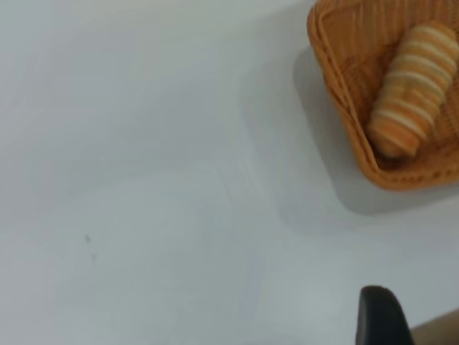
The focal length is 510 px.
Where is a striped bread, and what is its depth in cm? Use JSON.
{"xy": [418, 79], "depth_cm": 49.4}
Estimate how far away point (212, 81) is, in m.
0.562
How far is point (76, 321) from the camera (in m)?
0.498
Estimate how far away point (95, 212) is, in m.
0.524
